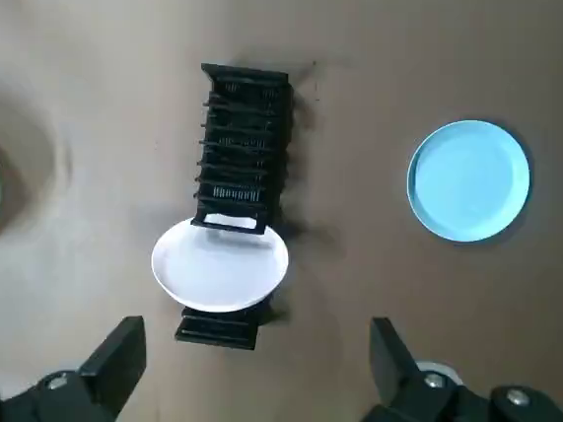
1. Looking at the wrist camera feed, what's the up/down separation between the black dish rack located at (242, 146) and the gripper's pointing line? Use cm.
Up: 6.7 centimeters.
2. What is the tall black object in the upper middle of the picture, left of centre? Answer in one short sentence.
It is a slotted rack that looks like a dish rack.
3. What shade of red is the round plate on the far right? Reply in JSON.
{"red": false, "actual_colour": "light blue"}
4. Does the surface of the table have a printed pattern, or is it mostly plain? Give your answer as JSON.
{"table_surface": "mostly plain"}
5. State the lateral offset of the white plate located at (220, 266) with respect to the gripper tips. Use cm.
Left: 7.9 centimeters.
